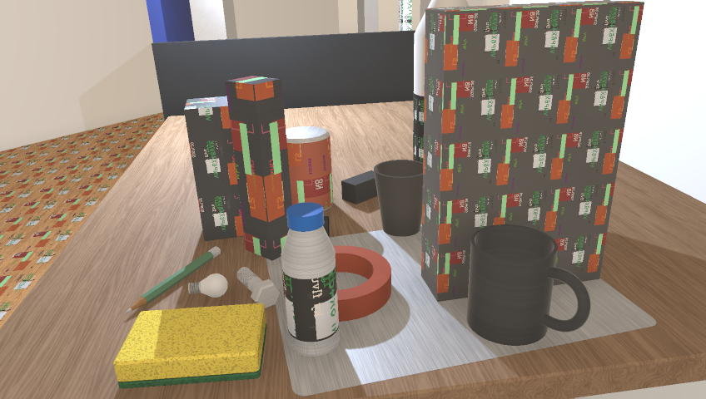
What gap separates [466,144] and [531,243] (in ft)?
0.370

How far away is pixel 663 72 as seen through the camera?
2.789 ft

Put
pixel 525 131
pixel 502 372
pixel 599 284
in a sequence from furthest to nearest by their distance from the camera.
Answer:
pixel 599 284
pixel 525 131
pixel 502 372

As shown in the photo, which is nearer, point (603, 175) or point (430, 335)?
point (430, 335)

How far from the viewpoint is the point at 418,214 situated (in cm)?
66.2

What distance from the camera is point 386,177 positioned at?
2.082ft

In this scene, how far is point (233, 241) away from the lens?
67.3 centimetres

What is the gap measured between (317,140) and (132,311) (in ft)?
1.020

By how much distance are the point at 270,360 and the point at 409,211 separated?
270mm

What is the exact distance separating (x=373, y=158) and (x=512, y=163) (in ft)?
1.630

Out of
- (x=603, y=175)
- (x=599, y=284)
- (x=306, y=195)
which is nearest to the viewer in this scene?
(x=603, y=175)

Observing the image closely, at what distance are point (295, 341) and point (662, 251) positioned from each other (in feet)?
1.434

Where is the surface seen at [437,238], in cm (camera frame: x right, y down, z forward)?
(8.1, 3.8, 50.8)

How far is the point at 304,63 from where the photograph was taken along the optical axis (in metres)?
1.350

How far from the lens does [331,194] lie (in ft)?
2.482

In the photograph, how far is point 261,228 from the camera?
2.012 feet

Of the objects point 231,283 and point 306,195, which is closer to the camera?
point 231,283

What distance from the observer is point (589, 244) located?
1.770 ft

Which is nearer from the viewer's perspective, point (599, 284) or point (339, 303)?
point (339, 303)

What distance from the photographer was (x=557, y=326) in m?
0.451

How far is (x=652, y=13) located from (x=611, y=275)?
531mm

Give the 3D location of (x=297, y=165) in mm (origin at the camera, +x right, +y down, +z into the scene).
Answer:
(-74, -46, 711)

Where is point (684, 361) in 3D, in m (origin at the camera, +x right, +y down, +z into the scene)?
(0.277, 0.135, 0.444)
